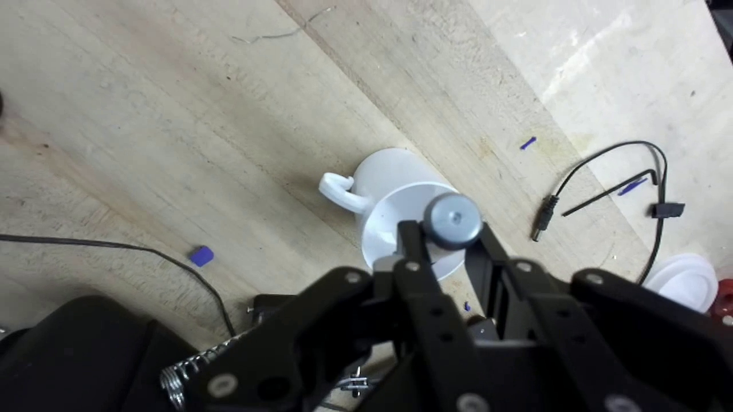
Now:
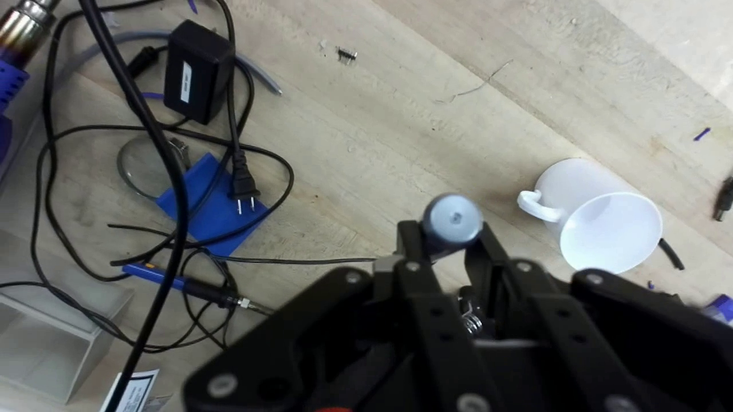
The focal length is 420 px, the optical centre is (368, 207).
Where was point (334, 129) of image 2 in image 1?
[78, 47]
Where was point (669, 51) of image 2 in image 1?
[504, 41]
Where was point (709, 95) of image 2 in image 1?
[538, 101]
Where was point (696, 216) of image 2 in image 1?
[515, 234]
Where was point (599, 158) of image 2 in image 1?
[426, 153]
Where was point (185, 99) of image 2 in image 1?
out of view
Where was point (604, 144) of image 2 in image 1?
[432, 137]
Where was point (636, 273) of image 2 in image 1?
[455, 291]
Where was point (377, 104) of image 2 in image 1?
[148, 24]
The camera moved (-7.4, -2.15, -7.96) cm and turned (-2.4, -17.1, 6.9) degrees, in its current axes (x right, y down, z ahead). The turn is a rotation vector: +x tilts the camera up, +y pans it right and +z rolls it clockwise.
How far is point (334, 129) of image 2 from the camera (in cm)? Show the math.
In image 1: (78, 47)
Lens distortion: small
Without the rotation = (78, 47) rotated by (2.4, 17.1, -6.9) degrees = (218, 76)
Shift in x = 218 - 334 = -116 px
Pixels from centre = 218 - 368 = -150 px
Depth = (focal length * move right - pixels from centre * move ahead) / shift = (420 * (-7.4) - (-150) * (-7.96)) / (-116) = (-3108 - 1194) / (-116) = -4302 / (-116) = 37.1 cm
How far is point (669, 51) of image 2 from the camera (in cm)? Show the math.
In image 1: (504, 41)
Lens distortion: small
Without the rotation = (504, 41) rotated by (2.4, 17.1, -6.9) degrees = (639, -34)
Shift in y = -34 - 51 = -85 px
Pixels from centre = -34 - 207 = -241 px
Depth = (focal length * move down - pixels from centre * move ahead) / shift = (420 * (-2.15) - (-241) * (-7.96)) / (-85) = (-903 - 1918.36) / (-85) = -2821.36 / (-85) = 33.2 cm
